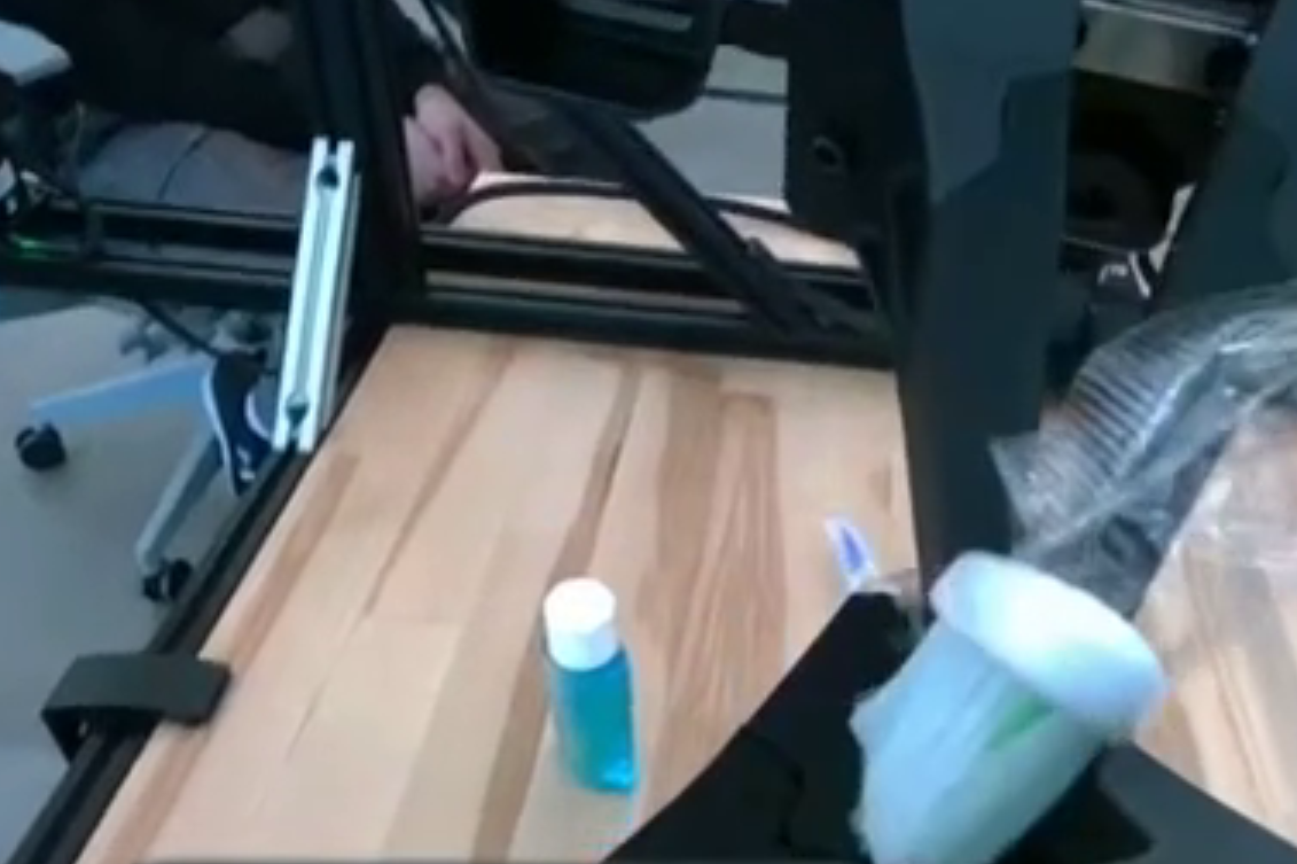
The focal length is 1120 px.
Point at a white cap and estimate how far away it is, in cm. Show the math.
Position in the image: (579, 600)
Endpoints: (575, 579), (583, 668)
Size in the image = √((583 − 575)² + (668 − 579)²) = 89 px
Physical size ≈ 2.9 cm
Distance = focal length × physical size / size in the image = 1120 × 2.9 / 89 = 36.5 cm
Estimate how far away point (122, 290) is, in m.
0.62
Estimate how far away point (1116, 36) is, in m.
0.13
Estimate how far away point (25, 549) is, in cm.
159.7
